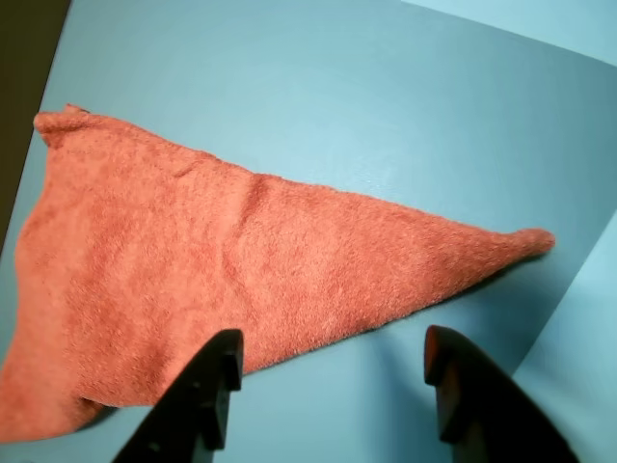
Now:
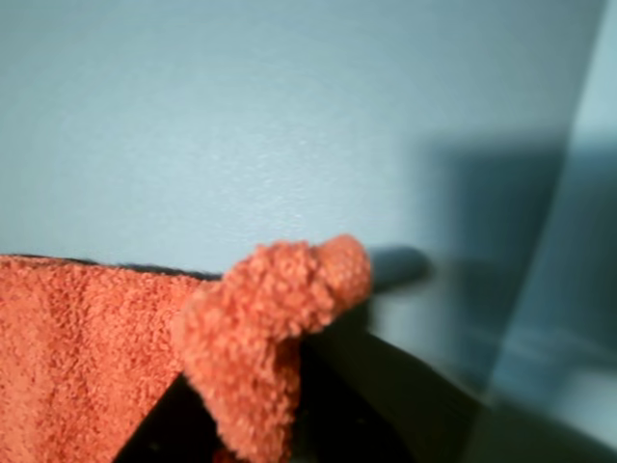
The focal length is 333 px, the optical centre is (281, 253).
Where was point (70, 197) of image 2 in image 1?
[352, 162]
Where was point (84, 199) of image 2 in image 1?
[360, 165]
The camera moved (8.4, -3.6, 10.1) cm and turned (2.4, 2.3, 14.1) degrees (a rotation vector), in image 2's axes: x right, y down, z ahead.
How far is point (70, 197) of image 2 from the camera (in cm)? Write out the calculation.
Match in image 1: (352, 162)
Lens distortion: small
With the camera's turn undone = (352, 162) rotated by (-2.4, -2.3, -14.1) degrees = (315, 165)
Disparity in x = 315 − 70 = 245 px
Pixels from centre = 315 − 281 = 34 px
Depth = (focal length × move right − pixels from centre × move ahead) ÷ disparity = (333 × 8.4 − 34 × 10.1) ÷ 245 = (2797.2 − 343.4) ÷ 245 = 2453.8 ÷ 245 = 10.0 cm
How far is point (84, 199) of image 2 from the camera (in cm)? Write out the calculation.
Match in image 1: (360, 165)
Lens distortion: small
With the camera's turn undone = (360, 165) rotated by (-2.4, -2.3, -14.1) degrees = (324, 166)
Disparity in x = 324 − 84 = 240 px
Pixels from centre = 324 − 281 = 43 px
Depth = (focal length × move right − pixels from centre × move ahead) ÷ disparity = (333 × 8.4 − 43 × 10.1) ÷ 240 = (2797.2 − 434.3) ÷ 240 = 2362.9 ÷ 240 = 9.8 cm
